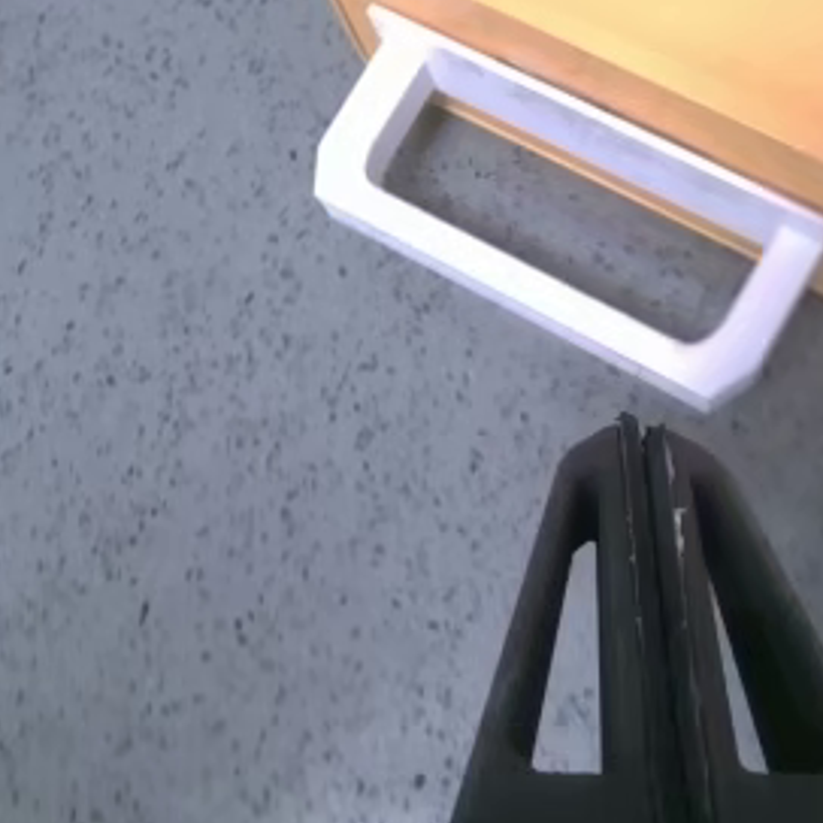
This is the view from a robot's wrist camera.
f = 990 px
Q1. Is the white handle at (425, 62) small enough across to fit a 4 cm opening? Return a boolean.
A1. False

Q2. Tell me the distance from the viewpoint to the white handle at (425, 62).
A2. Roughly 29.2 cm.

